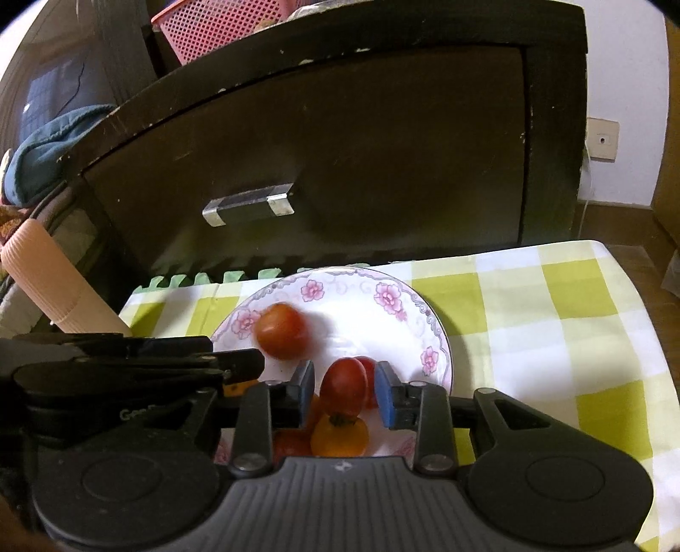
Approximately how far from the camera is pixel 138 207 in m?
0.293

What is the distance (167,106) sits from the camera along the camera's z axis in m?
0.197

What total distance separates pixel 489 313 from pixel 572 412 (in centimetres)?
9.6

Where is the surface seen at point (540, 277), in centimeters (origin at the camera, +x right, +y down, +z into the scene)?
(15.7, -1.4, 21.7)

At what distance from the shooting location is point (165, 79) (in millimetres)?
178

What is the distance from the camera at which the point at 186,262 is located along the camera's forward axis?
13.55 inches

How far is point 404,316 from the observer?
215mm

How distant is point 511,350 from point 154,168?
0.344m

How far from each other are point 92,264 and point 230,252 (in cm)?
23.7

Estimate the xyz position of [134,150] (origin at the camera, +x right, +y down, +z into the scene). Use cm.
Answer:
(-20.3, -14.1, 23.6)

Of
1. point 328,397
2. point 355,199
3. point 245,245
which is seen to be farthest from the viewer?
point 245,245

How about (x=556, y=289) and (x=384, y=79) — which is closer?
(x=384, y=79)

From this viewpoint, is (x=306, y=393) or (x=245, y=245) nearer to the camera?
(x=306, y=393)

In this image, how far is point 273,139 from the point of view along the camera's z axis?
216mm

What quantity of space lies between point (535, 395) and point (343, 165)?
210 mm

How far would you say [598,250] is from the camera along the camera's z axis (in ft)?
0.678

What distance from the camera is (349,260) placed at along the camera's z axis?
0.962 ft
